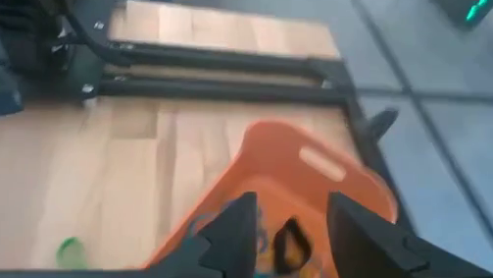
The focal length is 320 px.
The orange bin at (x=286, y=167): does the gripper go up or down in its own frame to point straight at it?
down
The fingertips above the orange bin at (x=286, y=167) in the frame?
no
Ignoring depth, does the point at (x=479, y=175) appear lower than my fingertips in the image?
no
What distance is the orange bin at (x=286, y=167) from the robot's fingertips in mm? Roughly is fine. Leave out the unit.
209
